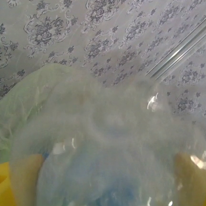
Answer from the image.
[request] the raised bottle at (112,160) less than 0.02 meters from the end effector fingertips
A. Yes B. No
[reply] B
